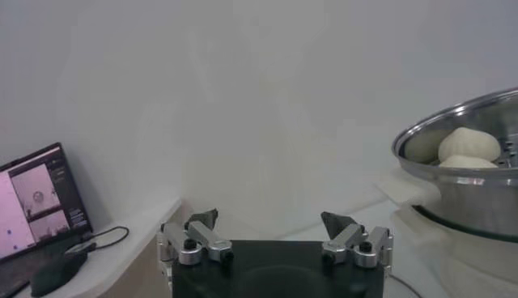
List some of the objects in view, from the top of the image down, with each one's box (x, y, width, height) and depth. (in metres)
metal steamer pot: [392, 87, 126, 155]; 0.252 m
white steamed bun: [439, 127, 62, 34]; 0.389 m
black laptop: [0, 143, 92, 155]; 0.704 m
white steamed bun: [439, 155, 59, 13]; 0.327 m
black computer mouse: [30, 252, 57, 45]; 0.438 m

